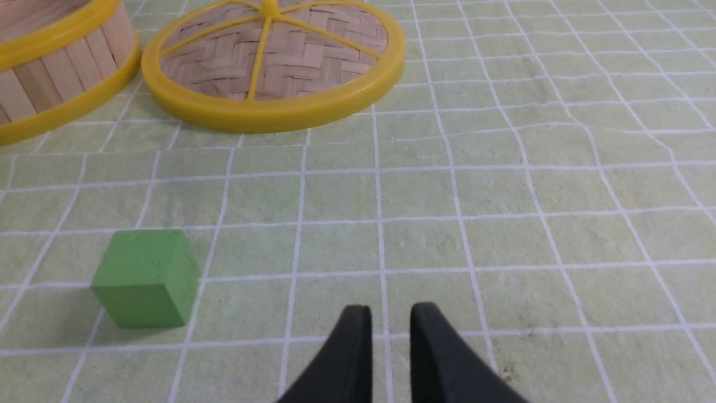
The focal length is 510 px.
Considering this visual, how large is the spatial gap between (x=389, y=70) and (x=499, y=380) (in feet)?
1.148

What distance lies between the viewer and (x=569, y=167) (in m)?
0.329

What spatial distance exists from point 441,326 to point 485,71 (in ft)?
1.209

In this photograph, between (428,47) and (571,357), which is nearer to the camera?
(571,357)

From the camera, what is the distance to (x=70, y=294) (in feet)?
0.885

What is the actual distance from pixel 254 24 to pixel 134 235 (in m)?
0.239

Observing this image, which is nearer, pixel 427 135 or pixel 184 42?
pixel 427 135

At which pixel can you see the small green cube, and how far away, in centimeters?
[146, 277], 23.1 centimeters

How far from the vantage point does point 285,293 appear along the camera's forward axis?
0.874ft

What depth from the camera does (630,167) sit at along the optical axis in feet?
1.083

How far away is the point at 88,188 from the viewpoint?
1.082ft

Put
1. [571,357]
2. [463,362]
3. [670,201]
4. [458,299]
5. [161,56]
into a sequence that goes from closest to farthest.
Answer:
[463,362] → [571,357] → [458,299] → [670,201] → [161,56]

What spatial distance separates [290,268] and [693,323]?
0.671ft

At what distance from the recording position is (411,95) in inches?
15.97

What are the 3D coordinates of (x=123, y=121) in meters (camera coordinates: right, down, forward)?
(-0.187, -0.068, 0.388)

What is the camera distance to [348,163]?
1.098 feet

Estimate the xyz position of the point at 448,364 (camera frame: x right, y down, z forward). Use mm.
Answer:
(14, 26, 87)

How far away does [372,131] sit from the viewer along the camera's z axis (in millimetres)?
371
